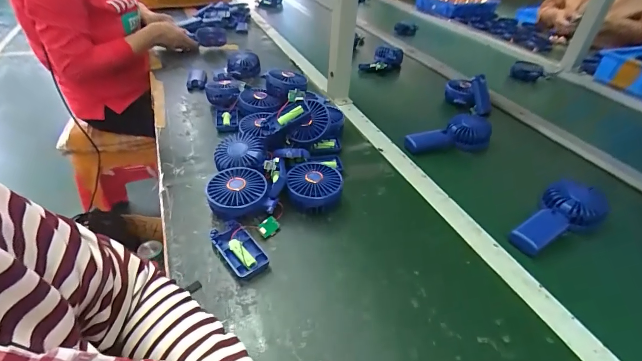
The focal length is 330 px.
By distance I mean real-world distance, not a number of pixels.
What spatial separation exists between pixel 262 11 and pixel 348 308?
4.598 feet

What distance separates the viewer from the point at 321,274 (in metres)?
0.427

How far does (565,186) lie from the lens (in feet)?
1.742

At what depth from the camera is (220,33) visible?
0.975m

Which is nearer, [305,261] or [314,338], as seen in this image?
[314,338]

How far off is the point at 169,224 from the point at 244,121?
24.5 centimetres

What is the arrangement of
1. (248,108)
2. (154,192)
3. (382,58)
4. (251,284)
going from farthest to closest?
(154,192)
(382,58)
(248,108)
(251,284)

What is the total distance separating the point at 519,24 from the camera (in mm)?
1429

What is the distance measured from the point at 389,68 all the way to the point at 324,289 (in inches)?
29.87

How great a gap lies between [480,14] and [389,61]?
74.0cm

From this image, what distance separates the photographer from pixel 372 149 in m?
0.651

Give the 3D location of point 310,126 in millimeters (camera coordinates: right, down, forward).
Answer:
(-18, -99, 606)

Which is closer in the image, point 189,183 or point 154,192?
point 189,183

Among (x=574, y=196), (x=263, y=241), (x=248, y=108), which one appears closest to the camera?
(x=263, y=241)

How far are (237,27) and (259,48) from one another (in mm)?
155

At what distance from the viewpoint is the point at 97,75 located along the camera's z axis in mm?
819

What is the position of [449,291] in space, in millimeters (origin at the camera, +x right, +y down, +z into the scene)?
(161, 139, 419)

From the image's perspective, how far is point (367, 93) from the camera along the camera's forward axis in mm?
982

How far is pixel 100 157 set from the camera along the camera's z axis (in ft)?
3.217

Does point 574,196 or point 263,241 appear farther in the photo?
point 574,196

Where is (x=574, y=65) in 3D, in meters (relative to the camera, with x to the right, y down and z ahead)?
(0.785, -0.356, 1.036)

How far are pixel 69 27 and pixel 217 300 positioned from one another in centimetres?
74.6

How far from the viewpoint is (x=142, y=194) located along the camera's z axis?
1435 millimetres
